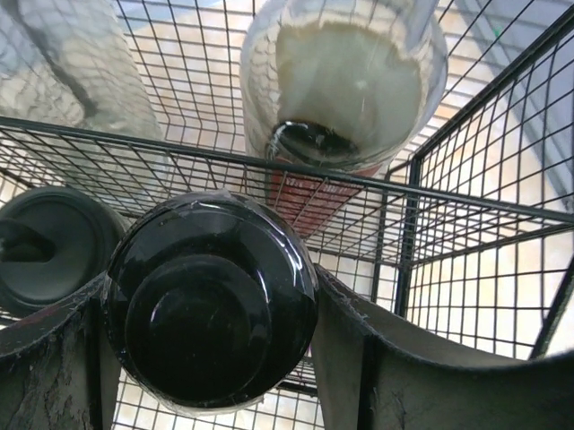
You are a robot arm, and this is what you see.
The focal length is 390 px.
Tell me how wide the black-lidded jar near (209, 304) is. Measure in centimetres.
6 centimetres

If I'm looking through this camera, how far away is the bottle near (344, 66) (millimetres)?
111 millimetres

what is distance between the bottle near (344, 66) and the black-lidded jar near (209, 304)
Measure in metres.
0.08 metres

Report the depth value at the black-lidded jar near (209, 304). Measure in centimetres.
9 centimetres

